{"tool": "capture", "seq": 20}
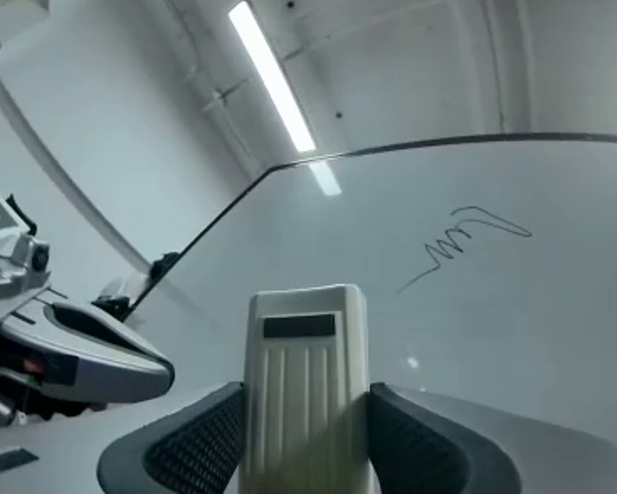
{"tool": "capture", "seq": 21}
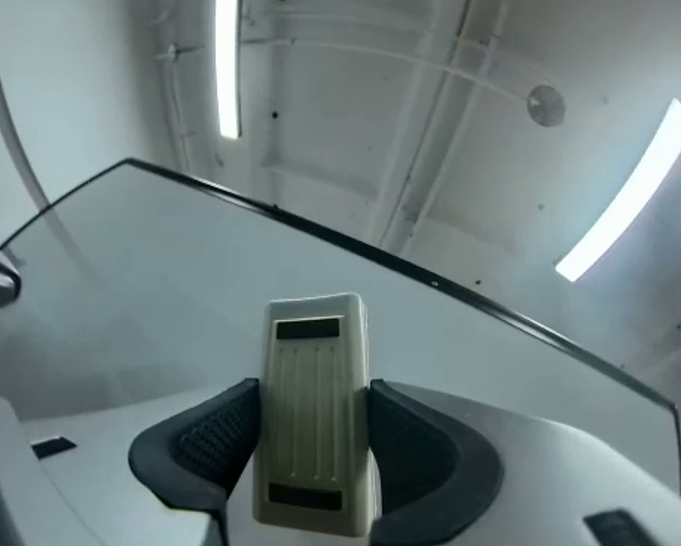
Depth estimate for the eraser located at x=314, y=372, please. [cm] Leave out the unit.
9.4
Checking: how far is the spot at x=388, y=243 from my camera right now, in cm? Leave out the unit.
224.7
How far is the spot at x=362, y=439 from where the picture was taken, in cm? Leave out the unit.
8.3
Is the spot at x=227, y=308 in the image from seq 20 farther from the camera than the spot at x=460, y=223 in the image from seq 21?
no
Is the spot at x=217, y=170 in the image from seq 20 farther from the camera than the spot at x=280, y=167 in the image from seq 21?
yes
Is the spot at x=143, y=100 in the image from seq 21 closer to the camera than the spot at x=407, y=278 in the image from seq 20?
no
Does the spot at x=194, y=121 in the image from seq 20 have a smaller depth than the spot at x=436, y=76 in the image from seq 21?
no
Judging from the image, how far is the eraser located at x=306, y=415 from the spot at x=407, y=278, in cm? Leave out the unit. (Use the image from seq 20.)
15.5
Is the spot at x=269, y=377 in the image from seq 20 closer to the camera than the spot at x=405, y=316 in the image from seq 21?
yes
